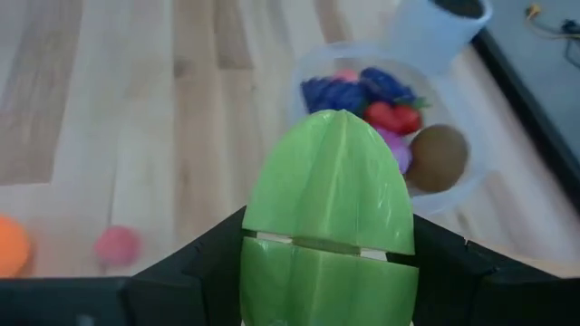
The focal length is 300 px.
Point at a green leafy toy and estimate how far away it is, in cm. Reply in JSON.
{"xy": [331, 202], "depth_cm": 7.7}
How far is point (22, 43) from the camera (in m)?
0.27
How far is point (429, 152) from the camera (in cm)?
23.7
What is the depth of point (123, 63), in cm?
27.8
